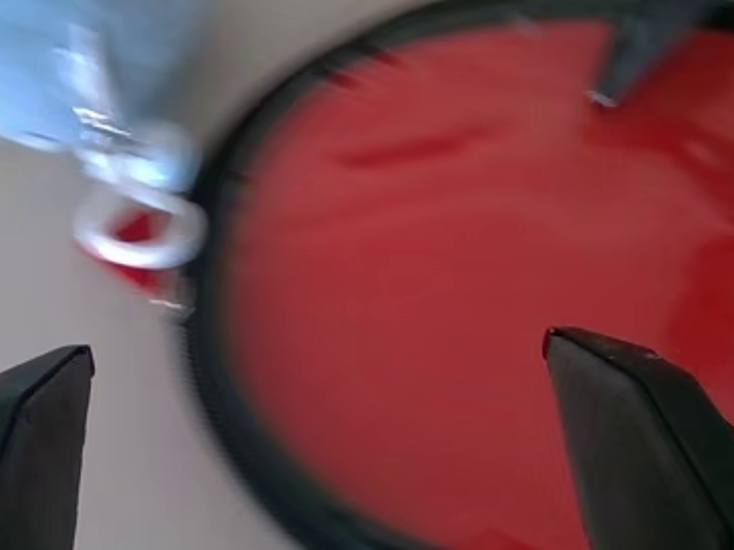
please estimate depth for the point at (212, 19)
26.3 cm
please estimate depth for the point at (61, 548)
9.8 cm
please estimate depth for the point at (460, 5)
24.4 cm
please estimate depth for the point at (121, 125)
22.6 cm
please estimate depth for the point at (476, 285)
19.9 cm
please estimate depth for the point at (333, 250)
20.7 cm
